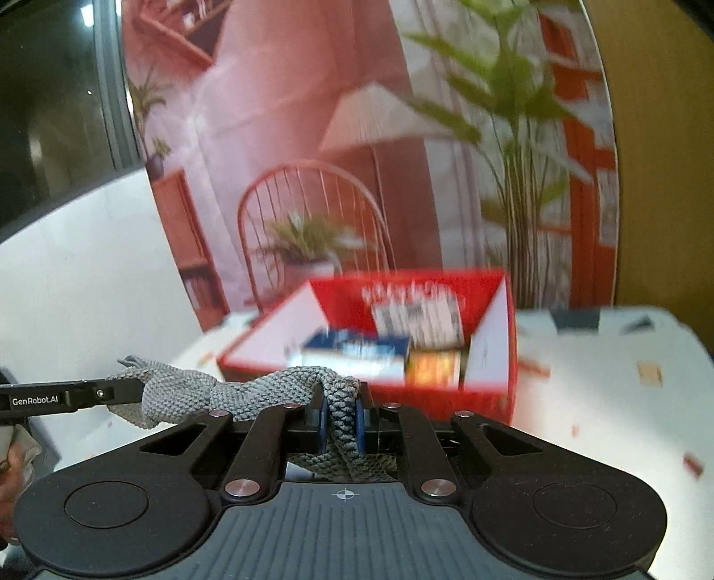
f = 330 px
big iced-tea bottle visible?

No.

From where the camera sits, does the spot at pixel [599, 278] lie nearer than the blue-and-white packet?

No.

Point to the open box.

[509, 357]

